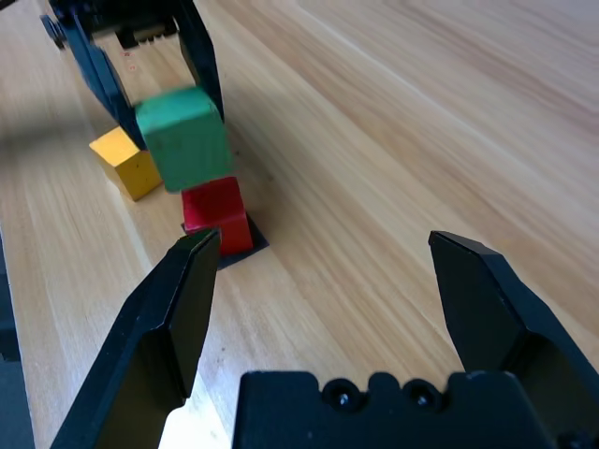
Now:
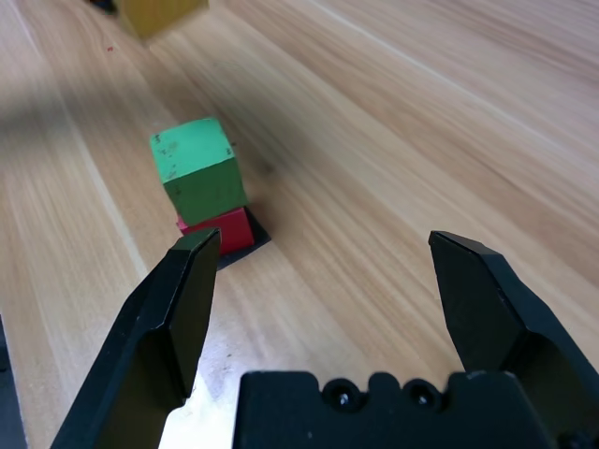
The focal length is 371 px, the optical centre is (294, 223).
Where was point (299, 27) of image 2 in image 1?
[308, 47]
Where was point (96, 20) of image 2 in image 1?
hidden
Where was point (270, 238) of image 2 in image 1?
[267, 244]
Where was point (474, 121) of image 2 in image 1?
[465, 148]
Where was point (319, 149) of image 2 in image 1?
[319, 164]
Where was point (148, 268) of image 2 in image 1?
[152, 266]
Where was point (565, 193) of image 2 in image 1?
[542, 221]
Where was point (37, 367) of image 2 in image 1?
[44, 348]
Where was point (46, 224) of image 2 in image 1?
[57, 216]
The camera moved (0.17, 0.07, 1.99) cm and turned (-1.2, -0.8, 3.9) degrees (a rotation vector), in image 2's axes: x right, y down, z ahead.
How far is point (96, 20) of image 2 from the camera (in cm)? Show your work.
Same point in image 1: hidden, so can't triangulate
Estimated depth: about 46.6 cm
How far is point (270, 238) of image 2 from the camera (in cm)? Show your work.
Same point in image 1: (267, 244)
Lens distortion: small
Corrected for the turn = (267, 244) rotated by (1.2, 0.8, -3.9) degrees = (273, 238)
Disparity in x = 273 - 270 = 3 px, too small to triangulate
Estimated depth: about 25.5 cm
